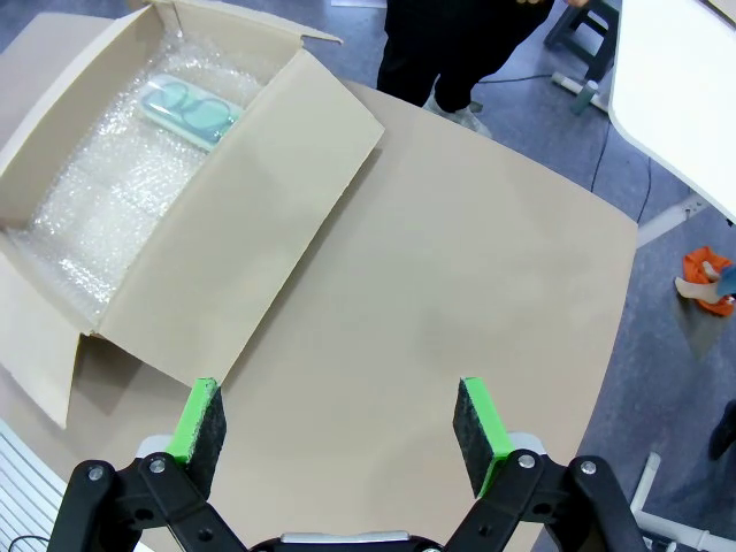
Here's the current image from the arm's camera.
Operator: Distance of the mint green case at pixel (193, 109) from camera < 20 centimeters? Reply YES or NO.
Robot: NO
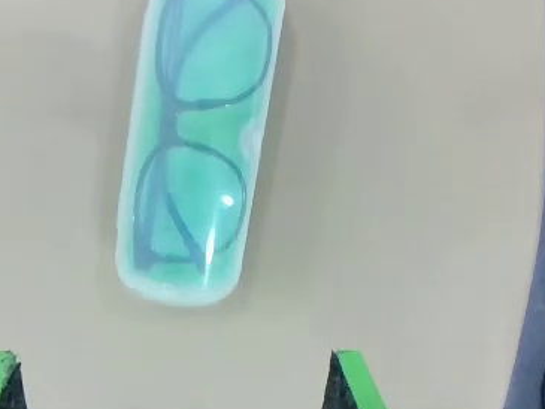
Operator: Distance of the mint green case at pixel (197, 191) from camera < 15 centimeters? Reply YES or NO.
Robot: NO
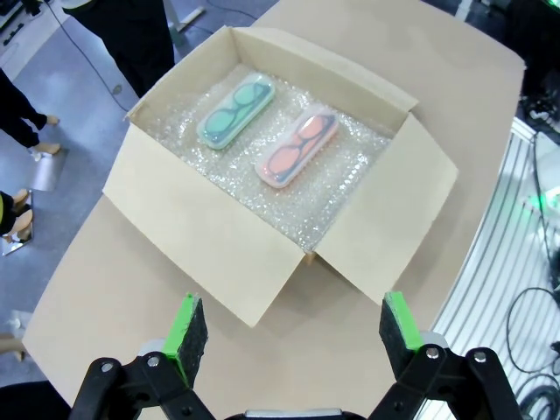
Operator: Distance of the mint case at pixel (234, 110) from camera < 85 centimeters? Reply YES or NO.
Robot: YES
